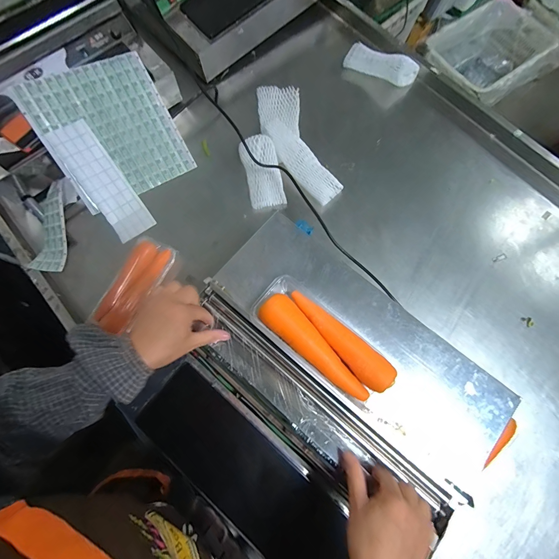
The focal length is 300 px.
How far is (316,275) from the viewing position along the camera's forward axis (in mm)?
503

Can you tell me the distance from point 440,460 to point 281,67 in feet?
3.25

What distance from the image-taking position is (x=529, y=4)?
1561 mm

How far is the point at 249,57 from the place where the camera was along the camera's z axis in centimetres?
84.4

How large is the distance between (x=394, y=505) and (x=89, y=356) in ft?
1.31

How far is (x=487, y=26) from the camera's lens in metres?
1.65

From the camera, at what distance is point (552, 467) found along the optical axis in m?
0.57

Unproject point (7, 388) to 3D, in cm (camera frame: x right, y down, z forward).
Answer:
(-30.8, 12.4, 33.6)

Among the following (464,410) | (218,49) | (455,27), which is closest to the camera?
(464,410)

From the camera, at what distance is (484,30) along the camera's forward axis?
5.445 ft

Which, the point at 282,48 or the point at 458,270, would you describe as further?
the point at 282,48

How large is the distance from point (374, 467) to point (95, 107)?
2.954 ft

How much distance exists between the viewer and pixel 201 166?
0.76 m

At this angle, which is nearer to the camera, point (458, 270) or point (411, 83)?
point (458, 270)

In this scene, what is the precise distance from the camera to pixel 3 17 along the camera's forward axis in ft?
2.14

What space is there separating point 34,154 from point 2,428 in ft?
1.98

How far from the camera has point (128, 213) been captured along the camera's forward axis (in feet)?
2.37

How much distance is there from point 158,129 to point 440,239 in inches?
28.62

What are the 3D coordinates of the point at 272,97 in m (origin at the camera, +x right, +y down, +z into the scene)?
(-0.019, -0.486, 0.792)

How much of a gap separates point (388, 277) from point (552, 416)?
419 millimetres

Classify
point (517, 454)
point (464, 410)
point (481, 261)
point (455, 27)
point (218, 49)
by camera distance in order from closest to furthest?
1. point (464, 410)
2. point (517, 454)
3. point (481, 261)
4. point (218, 49)
5. point (455, 27)

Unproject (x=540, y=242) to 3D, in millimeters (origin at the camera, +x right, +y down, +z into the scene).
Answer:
(616, -87, 700)

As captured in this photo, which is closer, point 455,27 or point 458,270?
point 458,270
